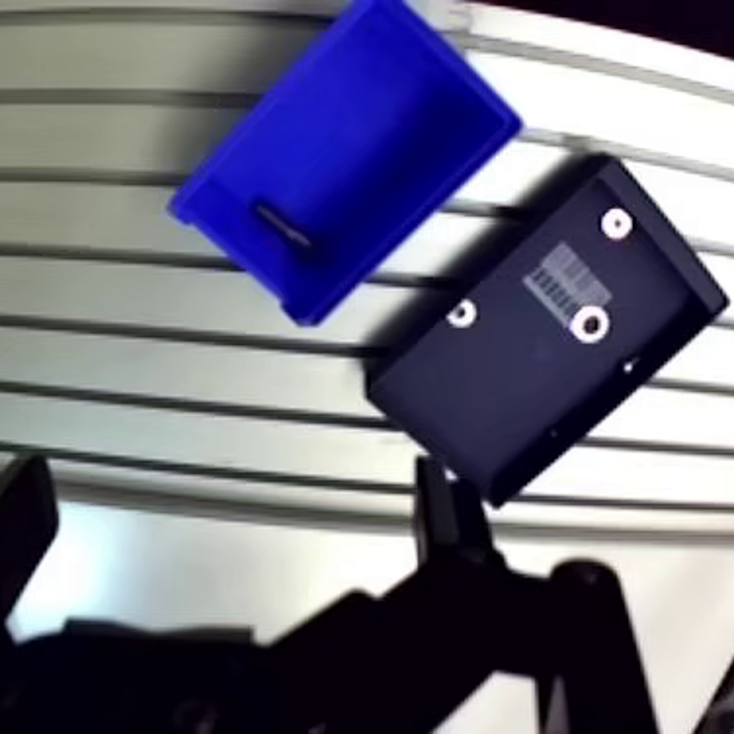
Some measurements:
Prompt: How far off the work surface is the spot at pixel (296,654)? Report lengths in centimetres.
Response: Around 37.1 cm.

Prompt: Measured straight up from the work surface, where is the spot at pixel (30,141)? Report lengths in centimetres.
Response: Around 0.0 cm.

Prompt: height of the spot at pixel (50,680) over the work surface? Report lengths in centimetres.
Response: Around 37.9 cm.

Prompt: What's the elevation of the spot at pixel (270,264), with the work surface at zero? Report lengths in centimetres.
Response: Around 2.6 cm.

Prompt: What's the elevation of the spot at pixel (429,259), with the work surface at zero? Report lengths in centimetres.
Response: Around 0.0 cm.

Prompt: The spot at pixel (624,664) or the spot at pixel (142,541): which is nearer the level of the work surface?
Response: The spot at pixel (142,541).

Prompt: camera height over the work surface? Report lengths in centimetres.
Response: Around 44.2 cm.

